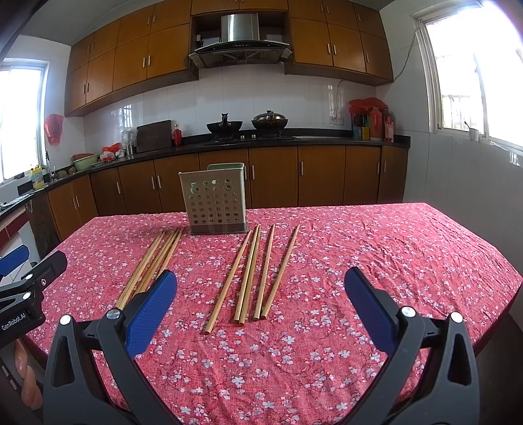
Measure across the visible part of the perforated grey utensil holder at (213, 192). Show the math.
True size ≈ 12.6 cm
Edges: (184, 201), (244, 197)
Size in pixels = √((244 - 184)² + (201 - 197)²) = 60 px
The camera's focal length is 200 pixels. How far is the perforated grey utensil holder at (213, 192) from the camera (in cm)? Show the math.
Distance = focal length · true size / size in pixels = 200 · 12.6 / 60 = 42.0 cm
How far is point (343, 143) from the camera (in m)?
1.448
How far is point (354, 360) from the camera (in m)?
0.153
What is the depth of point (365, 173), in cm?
155.3
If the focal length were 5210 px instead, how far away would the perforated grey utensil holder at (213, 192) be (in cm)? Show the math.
Distance = focal length · true size / size in pixels = 5210 · 12.6 / 60 = 1094.1 cm
